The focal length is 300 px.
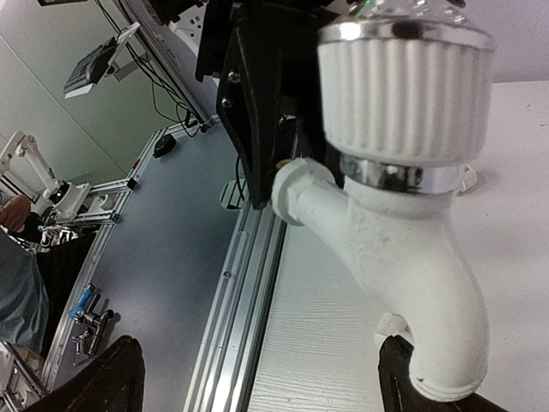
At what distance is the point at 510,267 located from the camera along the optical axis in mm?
299

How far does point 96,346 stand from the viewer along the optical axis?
501 mm

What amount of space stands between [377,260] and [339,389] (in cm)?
33.2

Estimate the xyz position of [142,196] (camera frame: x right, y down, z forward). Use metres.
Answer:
(-0.347, -0.027, 0.770)

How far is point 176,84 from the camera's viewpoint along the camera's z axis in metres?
0.717

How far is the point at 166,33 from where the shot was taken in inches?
24.37

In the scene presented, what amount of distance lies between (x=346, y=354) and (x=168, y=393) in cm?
29.3

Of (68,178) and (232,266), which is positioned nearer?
(232,266)

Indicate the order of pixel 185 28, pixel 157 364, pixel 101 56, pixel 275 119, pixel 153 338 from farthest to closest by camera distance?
pixel 101 56
pixel 153 338
pixel 157 364
pixel 185 28
pixel 275 119

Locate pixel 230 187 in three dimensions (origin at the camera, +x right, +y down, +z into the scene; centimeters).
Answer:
(-8.1, -4.1, 62.5)

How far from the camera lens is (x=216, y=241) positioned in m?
0.551

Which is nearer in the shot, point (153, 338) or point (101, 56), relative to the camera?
point (153, 338)

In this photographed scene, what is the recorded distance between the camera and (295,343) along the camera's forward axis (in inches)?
14.95

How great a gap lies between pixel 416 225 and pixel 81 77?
868 mm

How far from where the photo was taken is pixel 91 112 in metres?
1.418

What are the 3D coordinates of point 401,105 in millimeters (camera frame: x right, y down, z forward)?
(26, -20, 52)

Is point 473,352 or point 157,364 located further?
point 157,364

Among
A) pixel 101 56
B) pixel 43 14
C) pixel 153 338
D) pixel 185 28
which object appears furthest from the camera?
pixel 43 14

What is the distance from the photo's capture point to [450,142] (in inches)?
2.07

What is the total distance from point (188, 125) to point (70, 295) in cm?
60.9

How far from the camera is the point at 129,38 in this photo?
0.542 metres

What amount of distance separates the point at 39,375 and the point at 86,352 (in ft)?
0.905

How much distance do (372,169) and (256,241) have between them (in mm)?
455
